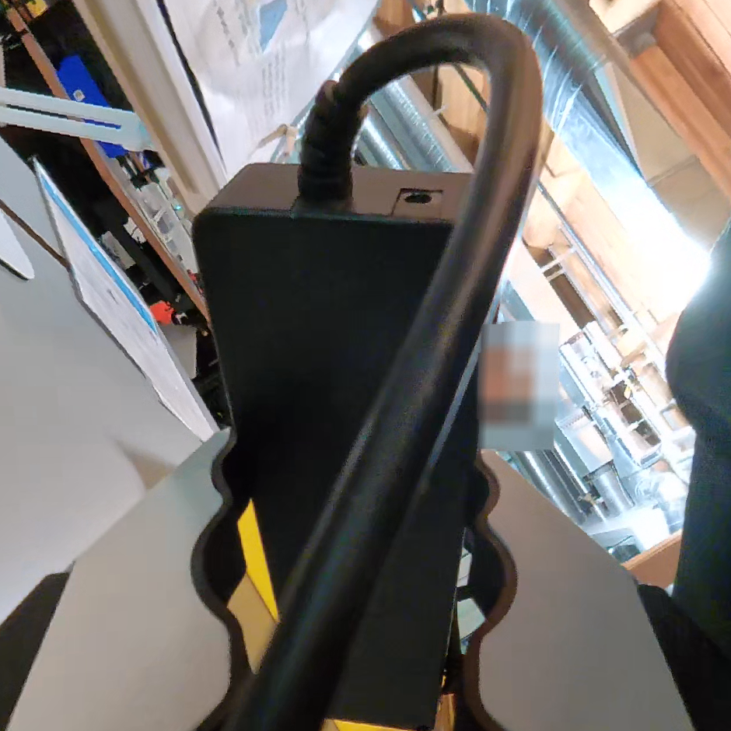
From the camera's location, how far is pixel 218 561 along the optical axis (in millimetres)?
95

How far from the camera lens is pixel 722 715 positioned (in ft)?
0.211

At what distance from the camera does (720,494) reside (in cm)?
10.2

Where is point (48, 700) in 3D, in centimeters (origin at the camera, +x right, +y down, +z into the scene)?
(-3.7, 3.9, 6.6)

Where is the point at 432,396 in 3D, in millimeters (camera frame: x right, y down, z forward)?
(6, 4, 58)

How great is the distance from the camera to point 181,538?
0.095 meters

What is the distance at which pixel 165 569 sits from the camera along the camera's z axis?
8.8 centimetres

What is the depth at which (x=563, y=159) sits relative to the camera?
4.609 metres

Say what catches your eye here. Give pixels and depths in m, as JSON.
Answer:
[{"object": "black USB hub", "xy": [334, 367], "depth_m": 0.108}]

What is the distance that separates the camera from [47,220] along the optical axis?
629mm

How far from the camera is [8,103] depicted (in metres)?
0.436
